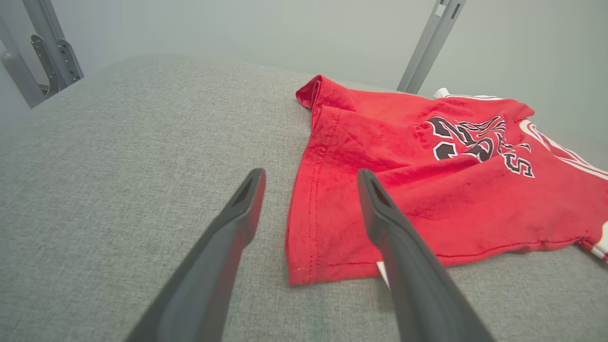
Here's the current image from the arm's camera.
### depth of the surface at (157, 66)
about 31.7 cm

### what is distance of the surface at (354, 24) to the camera
about 58.5 cm

### For the surface at (101, 145) and the surface at (191, 239), whose distance to the camera is larger?
the surface at (101, 145)

### Quick sanity check: the surface at (441, 124) more than 16 cm out from the camera?
yes

### The surface at (160, 158) is less than 10 cm from camera, true?
no

### Give an estimate of the distance between the surface at (441, 124) and the surface at (101, 145).
about 34.1 cm

